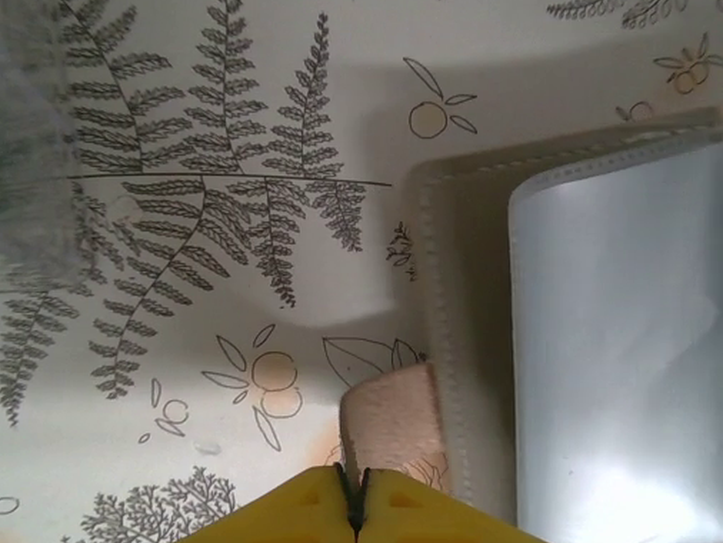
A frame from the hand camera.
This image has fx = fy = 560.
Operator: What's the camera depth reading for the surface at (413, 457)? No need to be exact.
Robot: 135 mm
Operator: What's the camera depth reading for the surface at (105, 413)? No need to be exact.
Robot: 123 mm
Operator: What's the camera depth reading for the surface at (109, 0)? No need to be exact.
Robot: 107 mm
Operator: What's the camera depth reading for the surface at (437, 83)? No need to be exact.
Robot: 123 mm
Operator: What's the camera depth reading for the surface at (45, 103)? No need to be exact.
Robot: 105 mm
